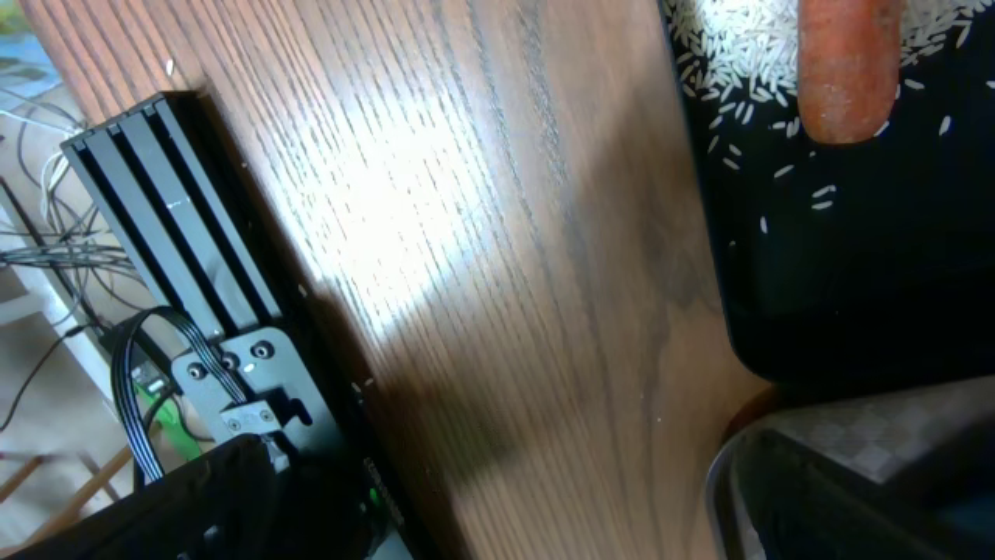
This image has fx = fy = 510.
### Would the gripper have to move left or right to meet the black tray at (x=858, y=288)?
Right, judging by the image.

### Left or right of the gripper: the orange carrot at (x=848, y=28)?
The answer is right.

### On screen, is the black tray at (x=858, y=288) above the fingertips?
Yes.

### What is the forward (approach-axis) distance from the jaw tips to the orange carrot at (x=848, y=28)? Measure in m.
I'd say 0.104 metres.

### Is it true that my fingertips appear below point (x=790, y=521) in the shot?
No.

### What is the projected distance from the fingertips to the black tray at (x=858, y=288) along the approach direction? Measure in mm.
114 millimetres.

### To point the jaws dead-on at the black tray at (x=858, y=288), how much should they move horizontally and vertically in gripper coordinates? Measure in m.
Go 0.148 metres right and 0.022 metres down.

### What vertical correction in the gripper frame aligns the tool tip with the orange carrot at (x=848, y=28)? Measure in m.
It's 0.074 metres up.

